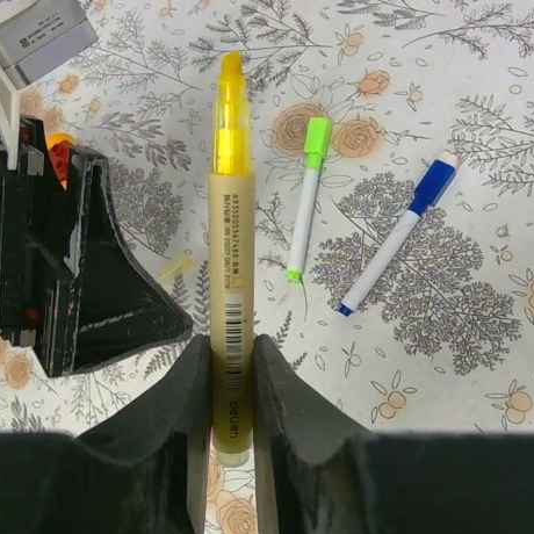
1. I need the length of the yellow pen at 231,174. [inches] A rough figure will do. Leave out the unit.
4
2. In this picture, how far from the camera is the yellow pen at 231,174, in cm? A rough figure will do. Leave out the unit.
11
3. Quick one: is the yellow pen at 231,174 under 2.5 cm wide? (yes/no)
Yes.
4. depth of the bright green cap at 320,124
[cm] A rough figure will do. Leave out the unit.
32
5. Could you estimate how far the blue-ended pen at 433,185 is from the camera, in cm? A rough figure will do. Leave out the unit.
29
